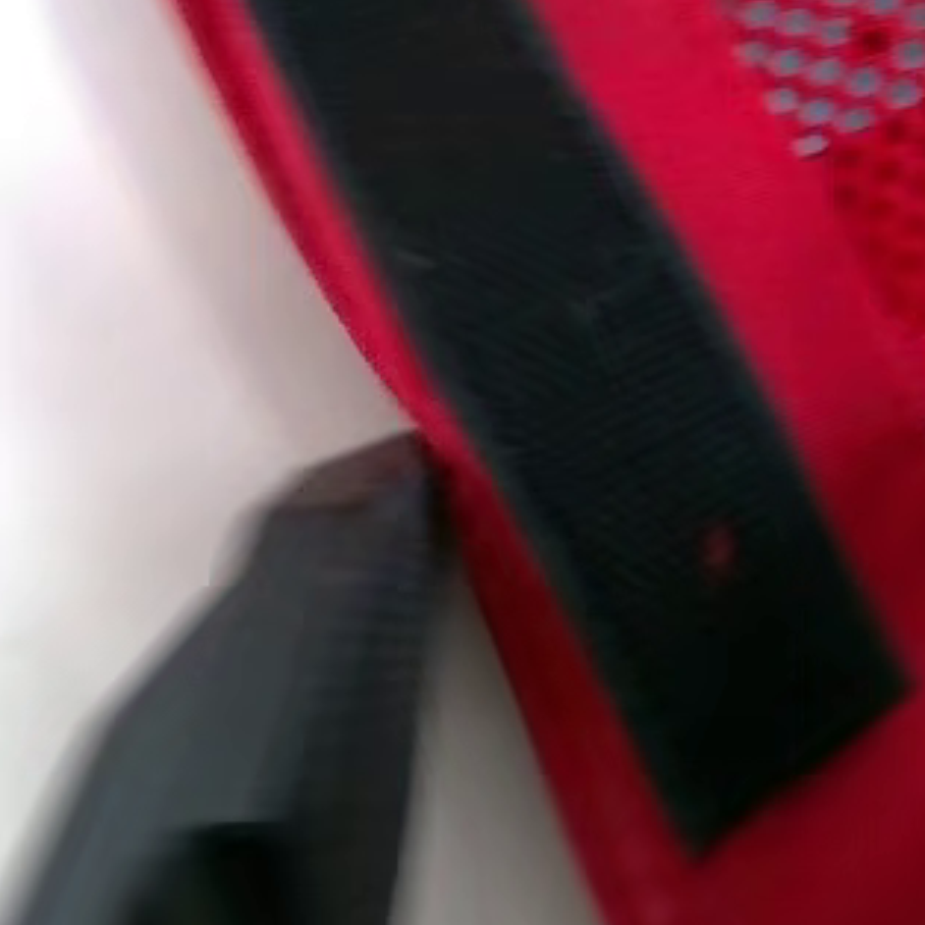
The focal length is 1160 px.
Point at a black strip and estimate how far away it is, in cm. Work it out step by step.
Position in the image: (570, 334)
Opposite edges: (378, 265), (606, 140)
Apparent size = √((606 − 378)² + (265 − 140)²) = 260 px
Physical size ≈ 2.1 cm
Depth = focal length × physical size / apparent size = 1160 × 2.1 / 260 = 9.4 cm
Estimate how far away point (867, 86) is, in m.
0.11
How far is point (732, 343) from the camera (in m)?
0.09
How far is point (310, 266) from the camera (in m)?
0.11
